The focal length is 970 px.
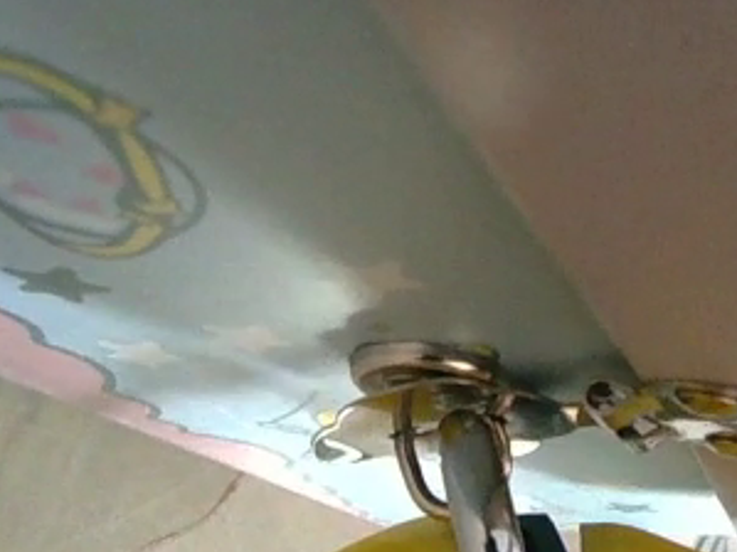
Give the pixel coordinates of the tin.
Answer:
(40, 60)

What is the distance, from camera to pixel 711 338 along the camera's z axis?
0.218 feet

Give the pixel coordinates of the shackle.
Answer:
[452, 469]

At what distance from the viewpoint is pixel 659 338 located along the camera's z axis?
0.222 ft

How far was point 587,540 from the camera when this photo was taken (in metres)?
0.084

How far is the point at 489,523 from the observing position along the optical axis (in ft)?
0.223

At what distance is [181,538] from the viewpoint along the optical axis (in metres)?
0.167

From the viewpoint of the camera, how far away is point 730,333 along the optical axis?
0.065 metres

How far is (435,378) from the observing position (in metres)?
0.079
